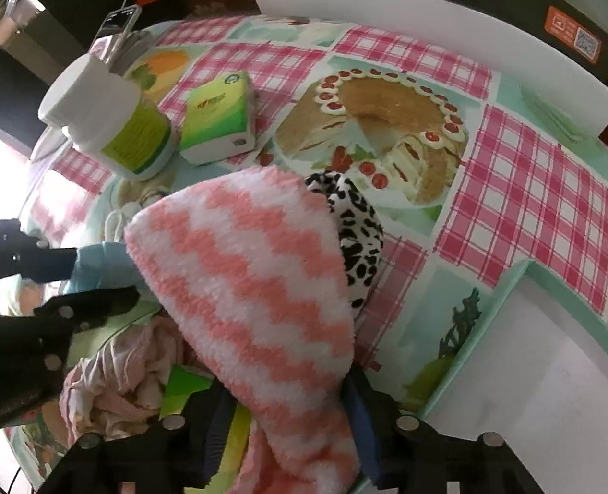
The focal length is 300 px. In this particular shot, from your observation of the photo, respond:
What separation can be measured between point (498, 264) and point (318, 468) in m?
0.130

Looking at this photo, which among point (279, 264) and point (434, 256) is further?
point (434, 256)

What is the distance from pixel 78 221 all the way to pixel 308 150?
0.677ft

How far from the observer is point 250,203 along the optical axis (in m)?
0.092

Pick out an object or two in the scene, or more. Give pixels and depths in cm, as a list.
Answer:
- fluffy pink-and-white zigzag sock (254, 296): 8.6 cm
- crumpled pale pink cloth (124, 383): 10.9 cm

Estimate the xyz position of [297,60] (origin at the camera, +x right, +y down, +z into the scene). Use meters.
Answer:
(-0.003, -0.151, 0.203)

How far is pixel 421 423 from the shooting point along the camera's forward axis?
69mm

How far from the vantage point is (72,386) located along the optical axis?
3.97 inches

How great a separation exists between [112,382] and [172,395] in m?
0.032

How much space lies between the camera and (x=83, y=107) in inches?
4.73

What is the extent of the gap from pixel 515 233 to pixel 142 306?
0.695 ft

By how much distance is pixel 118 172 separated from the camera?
18.2 cm

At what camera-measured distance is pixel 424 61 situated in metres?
0.181

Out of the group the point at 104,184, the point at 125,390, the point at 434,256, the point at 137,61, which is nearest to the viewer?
the point at 125,390

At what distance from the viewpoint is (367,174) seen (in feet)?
0.531

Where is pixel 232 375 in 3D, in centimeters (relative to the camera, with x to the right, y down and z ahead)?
(-2.3, 4.0, 8.5)

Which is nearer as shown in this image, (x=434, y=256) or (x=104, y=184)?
(x=434, y=256)

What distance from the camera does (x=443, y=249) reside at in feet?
0.459
